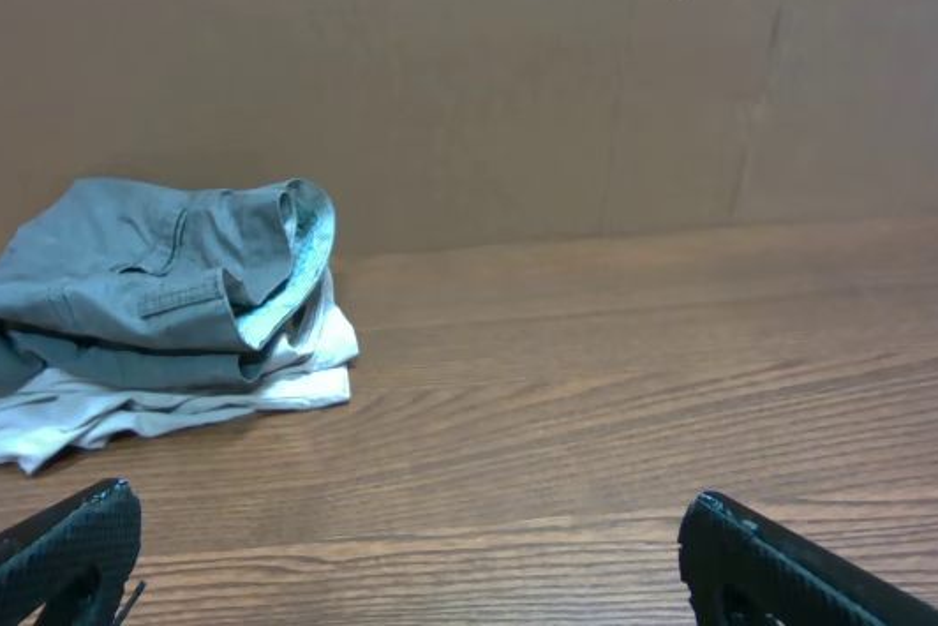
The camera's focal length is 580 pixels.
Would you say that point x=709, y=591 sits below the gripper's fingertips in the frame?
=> Yes.
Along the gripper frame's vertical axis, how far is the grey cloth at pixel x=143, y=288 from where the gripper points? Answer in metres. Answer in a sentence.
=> Move 0.06 meters down.
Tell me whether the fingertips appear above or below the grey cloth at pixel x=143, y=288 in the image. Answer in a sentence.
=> In the image, the fingertips are below the grey cloth at pixel x=143, y=288.
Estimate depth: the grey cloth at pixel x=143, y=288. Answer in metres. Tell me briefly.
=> 0.34 meters from the camera.
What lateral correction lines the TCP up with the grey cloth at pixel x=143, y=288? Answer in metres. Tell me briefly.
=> 0.16 meters left, approximately.
